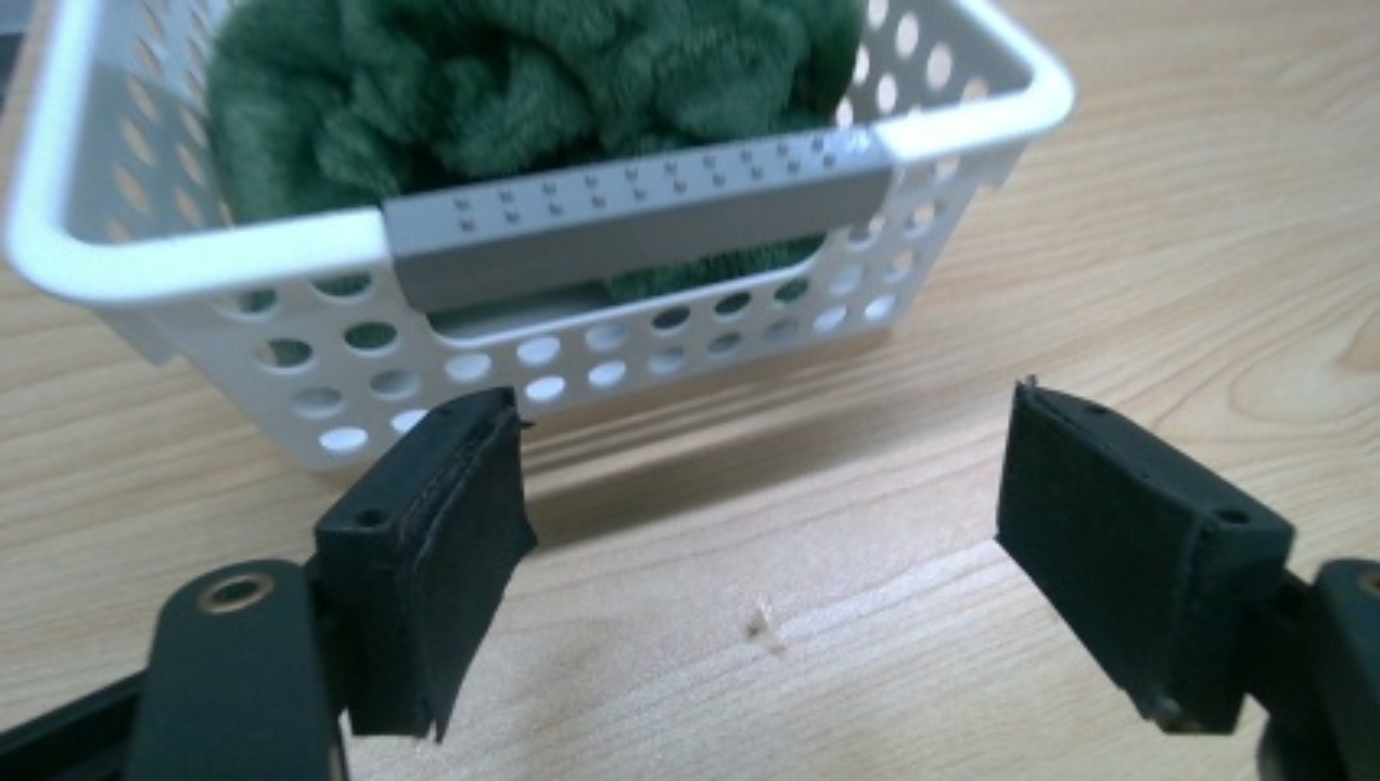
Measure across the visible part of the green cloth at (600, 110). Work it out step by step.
Physical size ≈ 13.9 cm
Opposite edges: (209, 110), (831, 110)
Apparent size = 831 − 209 = 622 px
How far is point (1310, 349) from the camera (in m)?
0.20
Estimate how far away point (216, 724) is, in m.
0.05
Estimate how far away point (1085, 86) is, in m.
0.27
